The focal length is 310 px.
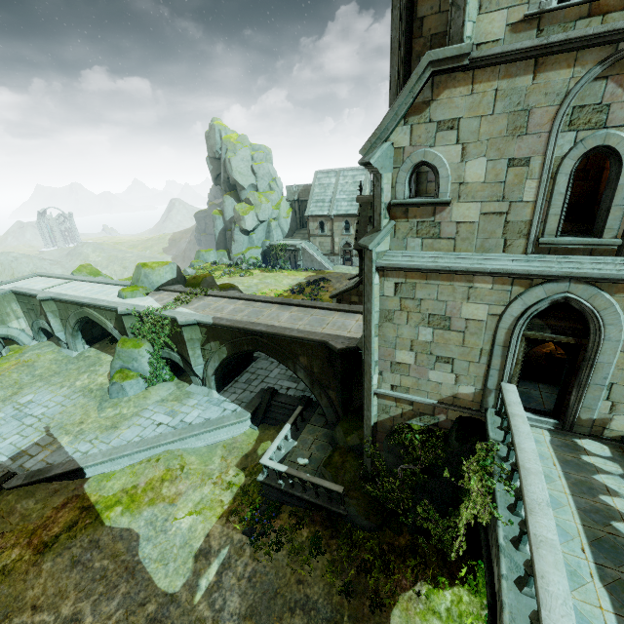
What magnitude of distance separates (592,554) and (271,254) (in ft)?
153

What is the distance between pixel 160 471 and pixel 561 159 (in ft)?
61.9

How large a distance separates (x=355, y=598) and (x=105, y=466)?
12.7 metres

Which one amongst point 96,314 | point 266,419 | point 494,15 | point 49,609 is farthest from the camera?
point 96,314

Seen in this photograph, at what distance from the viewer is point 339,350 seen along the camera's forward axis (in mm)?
13281

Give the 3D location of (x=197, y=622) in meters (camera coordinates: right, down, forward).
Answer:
(-3.76, 10.20, 10.25)

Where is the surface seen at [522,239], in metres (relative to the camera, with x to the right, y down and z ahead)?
(5.12, -1.77, 7.61)

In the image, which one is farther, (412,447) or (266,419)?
(266,419)

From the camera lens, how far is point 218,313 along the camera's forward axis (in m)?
18.2

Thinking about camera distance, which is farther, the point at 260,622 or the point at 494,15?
the point at 260,622

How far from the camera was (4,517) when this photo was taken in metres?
13.3

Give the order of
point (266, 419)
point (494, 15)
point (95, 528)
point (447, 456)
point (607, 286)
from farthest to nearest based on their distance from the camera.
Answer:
point (266, 419), point (95, 528), point (447, 456), point (607, 286), point (494, 15)

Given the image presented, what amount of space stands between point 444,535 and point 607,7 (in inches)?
540

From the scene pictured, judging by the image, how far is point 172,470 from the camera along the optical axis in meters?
15.2

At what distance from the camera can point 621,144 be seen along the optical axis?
6.31m

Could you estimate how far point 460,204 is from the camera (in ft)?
25.8

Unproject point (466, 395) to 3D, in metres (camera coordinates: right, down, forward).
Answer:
(4.75, 2.56, 9.59)

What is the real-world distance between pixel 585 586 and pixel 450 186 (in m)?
8.20

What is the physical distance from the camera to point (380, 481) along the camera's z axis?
11.5 m

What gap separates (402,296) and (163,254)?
3179 inches

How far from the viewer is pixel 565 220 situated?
1371 centimetres

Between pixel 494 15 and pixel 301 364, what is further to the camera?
pixel 301 364

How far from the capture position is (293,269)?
156 feet
